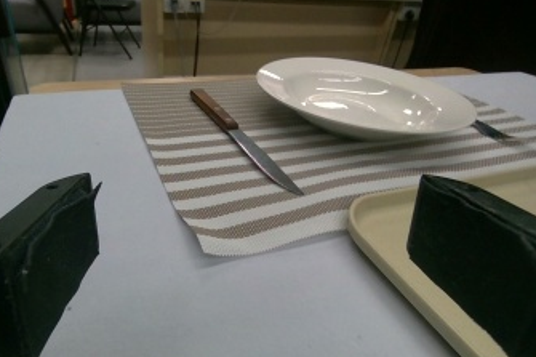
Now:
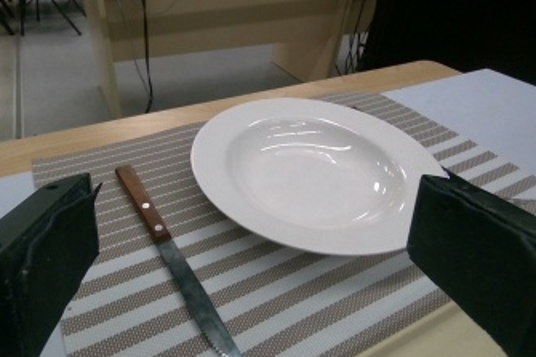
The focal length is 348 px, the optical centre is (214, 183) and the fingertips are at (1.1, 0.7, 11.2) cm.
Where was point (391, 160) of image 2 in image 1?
[426, 99]
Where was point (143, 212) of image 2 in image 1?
[214, 111]
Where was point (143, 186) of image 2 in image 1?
[213, 99]
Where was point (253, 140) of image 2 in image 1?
[307, 82]
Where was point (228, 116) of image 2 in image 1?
[286, 63]
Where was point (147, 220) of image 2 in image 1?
[219, 115]
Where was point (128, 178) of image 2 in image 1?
[201, 94]
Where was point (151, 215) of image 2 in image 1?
[221, 113]
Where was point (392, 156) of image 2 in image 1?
[427, 96]
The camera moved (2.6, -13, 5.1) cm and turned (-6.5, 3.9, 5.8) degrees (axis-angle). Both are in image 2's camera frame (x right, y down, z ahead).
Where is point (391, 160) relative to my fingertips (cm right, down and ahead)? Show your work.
Same point in image 1: (426, 99)
Lens distortion: small
Corrected for the turn = (426, 99) rotated by (6.5, -3.9, -5.8) degrees = (391, 40)
Disparity in y = 40 − 160 = -120 px
Pixels from centre = 40 − 183 = -143 px
Depth = (focal length × move down − pixels from centre × move ahead) / disparity = (348 × (-13) − (-143) × 5.1) / (-120) = (-4524 − (-729.3)) / (-120) = -3794.7 / (-120) = 31.6 cm
Right of the camera = (x − centre x) × depth / focal length = (391 − 214) × 31.6 / 348 = 16.1 cm
Down from the camera = (y − centre y) × depth / focal length = (160 − 183) × 31.6 / 348 = -2.1 cm
Offset = (right, down, depth) − fingertips = (16.1, -2.1, 31.6) − (1.1, 0.7, 11.2) = (15.0, -2.8, 20.4) cm
If I closed now, would that point be between the fingertips? no
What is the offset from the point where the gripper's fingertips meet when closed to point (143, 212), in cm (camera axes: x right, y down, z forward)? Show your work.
Same point in image 1: (214, 111)
Lens distortion: small
Corrected for the turn = (214, 111) rotated by (6.5, -3.9, -5.8) degrees = (180, 70)
Disparity in y = 70 − 212 = -142 px
Pixels from centre = 70 − 183 = -113 px
Depth = (focal length × move down − pixels from centre × move ahead) / disparity = (348 × (-13) − (-113) × 5.1) / (-142) = (-4524 − (-576.3)) / (-142) = -3947.7 / (-142) = 27.8 cm
Right of the camera = (x − centre x) × depth / focal length = (143 − 214) × 27.8 / 348 = -5.7 cm
Down from the camera = (y − centre y) × depth / focal length = (212 − 183) × 27.8 / 348 = 2.3 cm
Offset = (right, down, depth) − fingertips = (-5.7, 2.3, 27.8) − (1.1, 0.7, 11.2) = (-6.8, 1.6, 16.6) cm
If I closed now, would that point be between the fingertips? no
